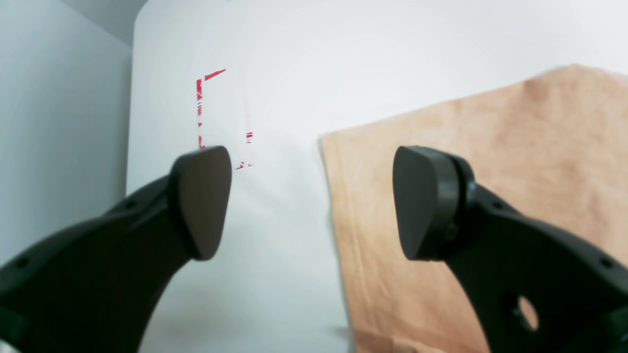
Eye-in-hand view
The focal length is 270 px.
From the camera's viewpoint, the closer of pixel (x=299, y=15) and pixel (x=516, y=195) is pixel (x=516, y=195).
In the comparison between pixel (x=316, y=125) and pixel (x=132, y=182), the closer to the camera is pixel (x=316, y=125).
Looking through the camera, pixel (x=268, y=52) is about 0.353 metres away.
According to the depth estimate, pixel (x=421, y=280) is 0.224 metres from the camera.
